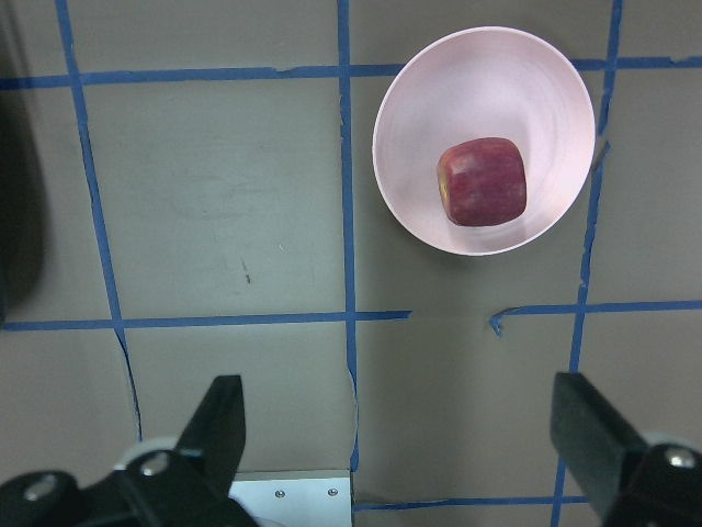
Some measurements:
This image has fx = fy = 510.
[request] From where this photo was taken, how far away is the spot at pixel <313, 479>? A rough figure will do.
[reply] around 573 millimetres
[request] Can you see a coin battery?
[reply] no
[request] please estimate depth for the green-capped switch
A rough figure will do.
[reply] not in frame
